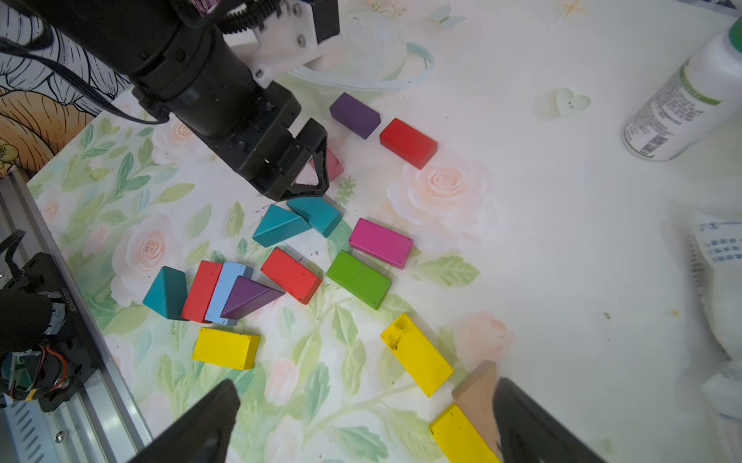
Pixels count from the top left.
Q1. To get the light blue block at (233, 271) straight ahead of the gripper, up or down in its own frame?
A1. Shift down.

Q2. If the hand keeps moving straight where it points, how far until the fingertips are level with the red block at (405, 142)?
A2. Around 9.4 in to go.

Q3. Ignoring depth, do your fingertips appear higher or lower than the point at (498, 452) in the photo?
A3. The fingertips are higher in the photo.

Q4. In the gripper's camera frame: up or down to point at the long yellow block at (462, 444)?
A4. Down, as the camera sees it.

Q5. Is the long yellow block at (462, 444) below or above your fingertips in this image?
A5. The long yellow block at (462, 444) appears below the fingertips in the image.

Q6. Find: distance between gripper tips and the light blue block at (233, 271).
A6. About 9.1 in straight-line.

